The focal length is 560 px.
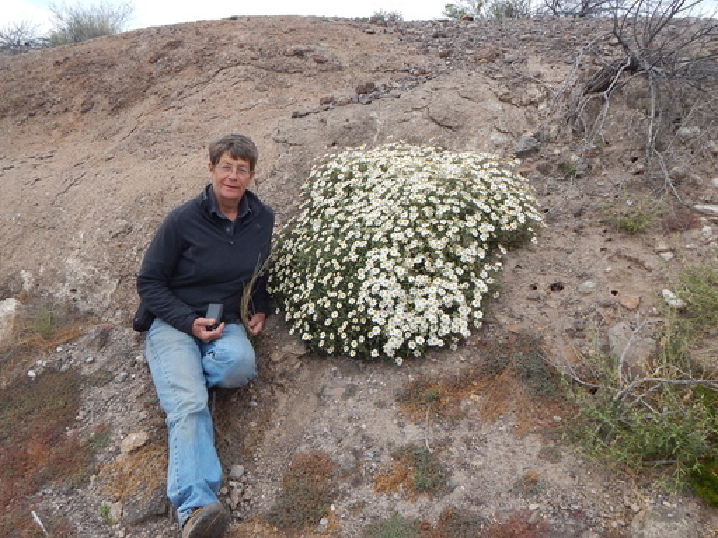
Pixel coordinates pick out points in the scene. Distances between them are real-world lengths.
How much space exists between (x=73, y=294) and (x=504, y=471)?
378 cm

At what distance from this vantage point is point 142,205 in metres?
5.03

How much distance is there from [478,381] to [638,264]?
140 centimetres

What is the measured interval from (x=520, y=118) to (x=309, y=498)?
3.88 m

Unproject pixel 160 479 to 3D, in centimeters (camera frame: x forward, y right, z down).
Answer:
(305, -108, 114)

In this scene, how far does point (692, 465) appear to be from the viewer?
8.46 feet

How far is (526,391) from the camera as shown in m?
3.17

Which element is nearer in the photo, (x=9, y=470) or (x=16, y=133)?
(x=9, y=470)

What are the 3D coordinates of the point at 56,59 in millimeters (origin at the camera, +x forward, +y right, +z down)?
(7651, -4329, -3002)

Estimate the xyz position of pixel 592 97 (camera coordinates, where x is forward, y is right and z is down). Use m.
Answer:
(4.94, 2.06, -1.52)

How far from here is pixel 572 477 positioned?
271cm

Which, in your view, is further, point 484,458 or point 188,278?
point 188,278

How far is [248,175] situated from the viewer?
11.2 feet

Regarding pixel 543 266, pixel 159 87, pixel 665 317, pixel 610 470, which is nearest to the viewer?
pixel 610 470

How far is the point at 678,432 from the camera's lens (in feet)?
8.55

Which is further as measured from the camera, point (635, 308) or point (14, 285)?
point (14, 285)

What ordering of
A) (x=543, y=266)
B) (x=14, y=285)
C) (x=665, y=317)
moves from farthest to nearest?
(x=14, y=285) > (x=543, y=266) > (x=665, y=317)

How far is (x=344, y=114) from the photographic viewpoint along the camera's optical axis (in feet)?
18.1

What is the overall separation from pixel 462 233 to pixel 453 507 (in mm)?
1779

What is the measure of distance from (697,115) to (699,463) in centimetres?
324

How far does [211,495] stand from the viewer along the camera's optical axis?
2780 mm

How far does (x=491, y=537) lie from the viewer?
100 inches

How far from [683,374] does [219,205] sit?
2726 millimetres
